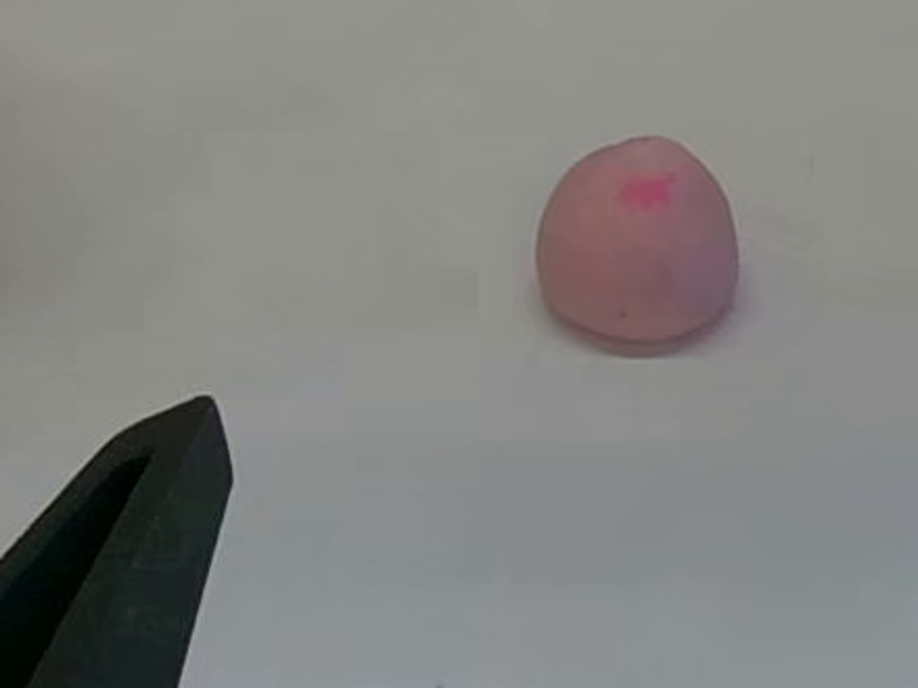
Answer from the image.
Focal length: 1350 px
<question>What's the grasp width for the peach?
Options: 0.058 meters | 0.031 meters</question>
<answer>0.058 meters</answer>
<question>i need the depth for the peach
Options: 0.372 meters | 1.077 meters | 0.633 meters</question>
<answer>0.372 meters</answer>
